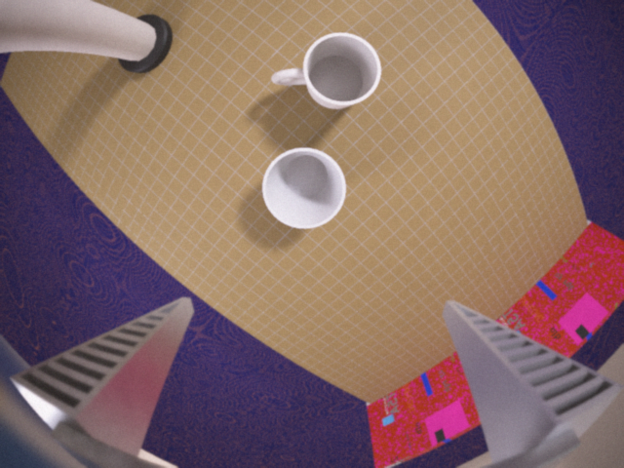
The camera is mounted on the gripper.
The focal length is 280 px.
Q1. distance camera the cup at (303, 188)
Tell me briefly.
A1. About 37 centimetres.

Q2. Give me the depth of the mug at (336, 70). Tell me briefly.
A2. Approximately 31 centimetres.

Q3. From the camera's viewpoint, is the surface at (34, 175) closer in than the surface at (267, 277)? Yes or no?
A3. no

